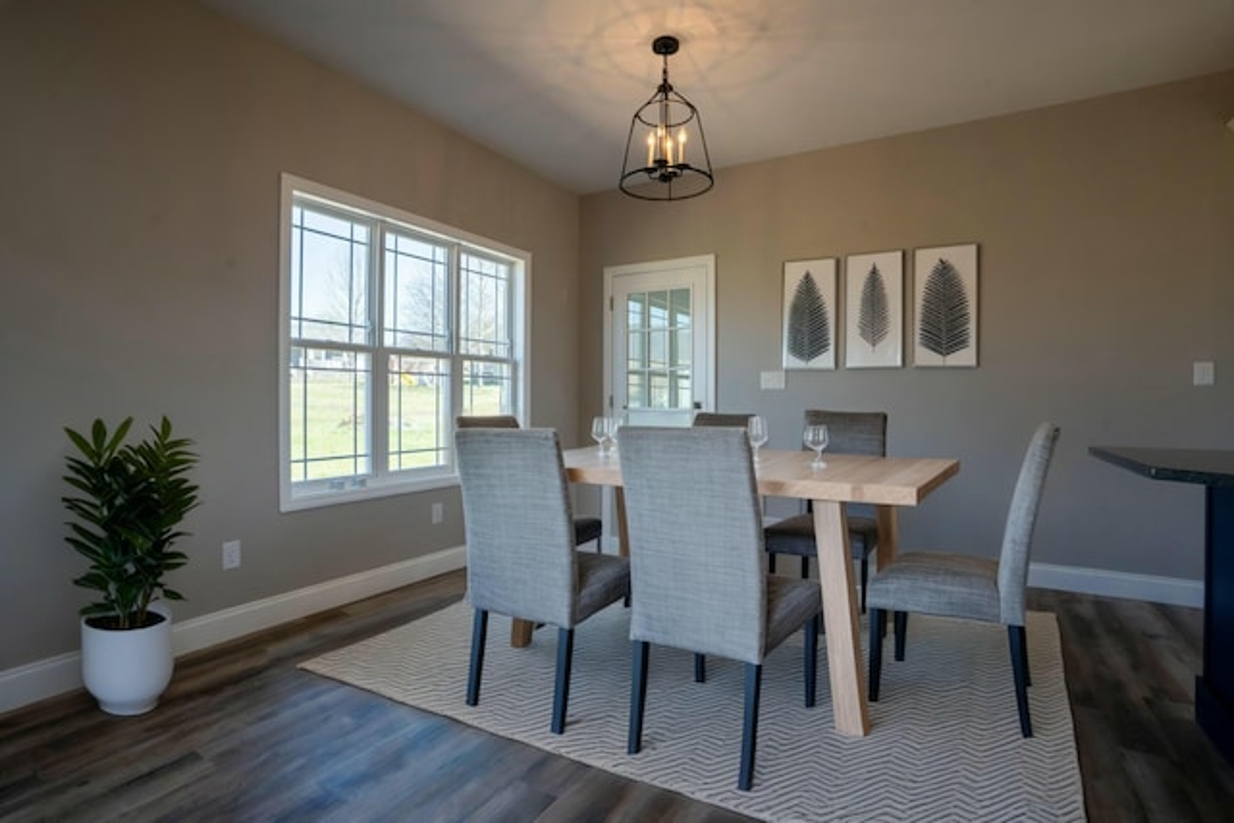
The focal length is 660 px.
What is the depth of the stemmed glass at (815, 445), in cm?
234.0
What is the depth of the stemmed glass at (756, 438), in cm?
244.1
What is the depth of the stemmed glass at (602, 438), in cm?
269.4
